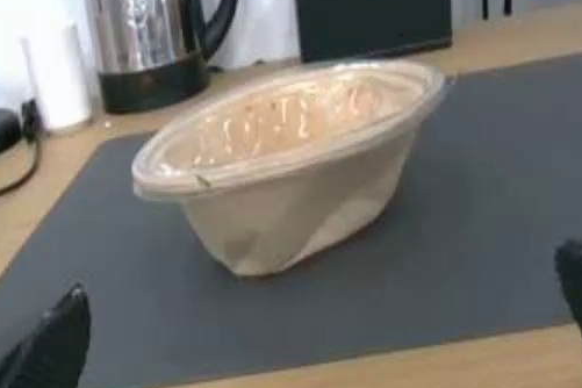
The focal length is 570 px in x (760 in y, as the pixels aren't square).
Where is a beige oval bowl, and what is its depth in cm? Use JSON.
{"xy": [279, 167], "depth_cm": 29.1}
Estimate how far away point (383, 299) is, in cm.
31.4
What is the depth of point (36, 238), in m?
0.47
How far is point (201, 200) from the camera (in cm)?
31.4
